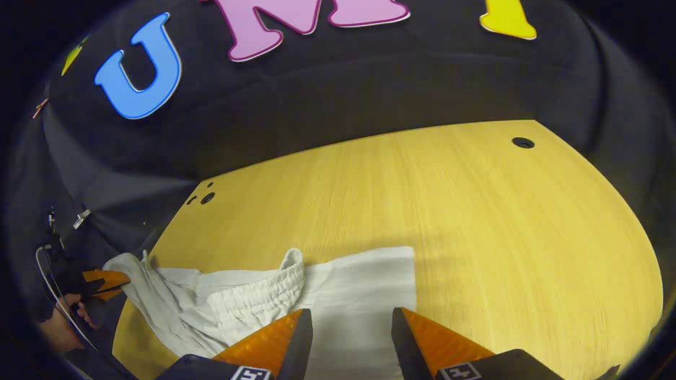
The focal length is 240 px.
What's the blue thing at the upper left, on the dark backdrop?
A blue letter U
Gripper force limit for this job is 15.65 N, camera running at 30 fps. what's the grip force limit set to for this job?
15.65 N
What margin of depth does pixel (420, 74) have over pixel (293, 285)?
Roughly 17.1 cm
I'd like the distance from the camera to the trousers at (354, 309).
Roughly 23.0 cm
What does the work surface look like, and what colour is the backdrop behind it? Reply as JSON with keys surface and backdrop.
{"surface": "light wood-grain tabletop", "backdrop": "black"}
Which is the closer of the two, pixel (421, 75) or the gathered waistband at (267, 291)?
The gathered waistband at (267, 291)
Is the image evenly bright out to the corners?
No, the corners fall off to black with a fisheye-style vignette.
